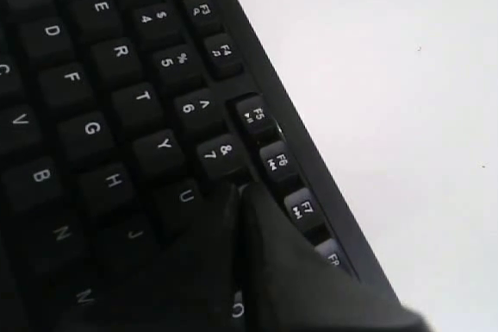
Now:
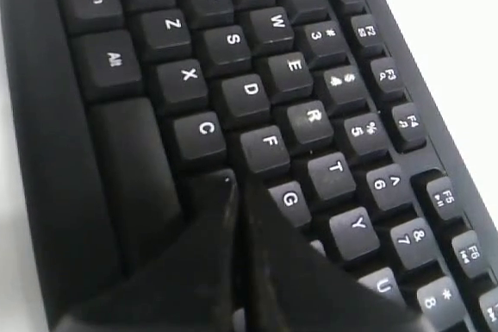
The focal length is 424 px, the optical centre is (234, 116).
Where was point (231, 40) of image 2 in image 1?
out of view
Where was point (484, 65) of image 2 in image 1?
[327, 2]
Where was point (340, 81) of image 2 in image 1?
[151, 18]
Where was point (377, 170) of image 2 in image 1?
[187, 95]
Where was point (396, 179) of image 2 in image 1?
[206, 103]
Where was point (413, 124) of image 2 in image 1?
[226, 53]
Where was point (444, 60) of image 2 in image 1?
[285, 0]
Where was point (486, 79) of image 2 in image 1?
[329, 14]
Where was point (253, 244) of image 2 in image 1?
on the gripper
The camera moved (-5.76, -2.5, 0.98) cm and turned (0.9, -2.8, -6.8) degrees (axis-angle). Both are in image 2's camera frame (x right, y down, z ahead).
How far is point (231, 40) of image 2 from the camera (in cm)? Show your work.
Match in image 1: out of view, so can't triangulate
Estimated depth ≈ 14.7 cm
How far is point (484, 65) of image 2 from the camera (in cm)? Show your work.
Match in image 1: (327, 2)
Lens distortion: small
With the camera's turn undone = (327, 2) rotated by (-0.9, 2.8, 6.8) degrees = (361, 21)
Parallax in x = 361 - 484 = -123 px
Pixels from centre = 361 - 234 = 127 px
Depth = (focal length * move right - pixels from centre * move ahead) / parallax = (424 * (-5.76) - 127 * 0.98) / (-123) = (-2442.24 - 124.46) / (-123) = -2566.7 / (-123) = 20.9 cm
